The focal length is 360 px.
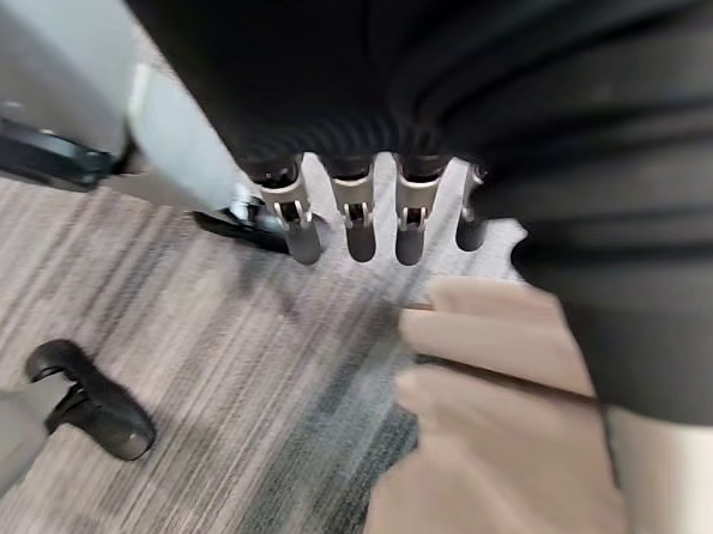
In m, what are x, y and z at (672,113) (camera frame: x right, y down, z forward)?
(0.040, -0.020, 0.045)

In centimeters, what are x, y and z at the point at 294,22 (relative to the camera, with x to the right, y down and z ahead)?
(-1.0, -3.8, 5.9)

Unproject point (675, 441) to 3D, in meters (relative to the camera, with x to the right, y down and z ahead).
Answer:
(0.060, 0.033, 0.064)

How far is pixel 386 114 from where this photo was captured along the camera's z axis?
0.245 ft

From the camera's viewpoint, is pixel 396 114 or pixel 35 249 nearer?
pixel 396 114

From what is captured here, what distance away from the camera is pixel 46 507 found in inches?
20.96

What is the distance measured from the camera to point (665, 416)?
63 millimetres

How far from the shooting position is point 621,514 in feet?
0.554

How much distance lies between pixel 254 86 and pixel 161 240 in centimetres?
55.7

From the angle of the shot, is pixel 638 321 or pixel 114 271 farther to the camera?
pixel 114 271

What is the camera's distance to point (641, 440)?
69mm

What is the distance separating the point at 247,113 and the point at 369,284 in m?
0.472

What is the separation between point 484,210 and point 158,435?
2.046 ft

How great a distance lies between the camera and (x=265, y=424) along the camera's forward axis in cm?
53.3

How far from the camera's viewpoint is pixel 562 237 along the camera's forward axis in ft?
0.200

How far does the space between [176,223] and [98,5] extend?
43.2cm

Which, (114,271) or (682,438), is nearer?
(682,438)

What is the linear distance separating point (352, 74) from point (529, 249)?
0.046m

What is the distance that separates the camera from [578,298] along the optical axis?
2.44 inches

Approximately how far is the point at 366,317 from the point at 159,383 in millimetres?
319

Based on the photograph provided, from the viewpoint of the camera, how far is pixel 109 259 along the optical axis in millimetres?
558
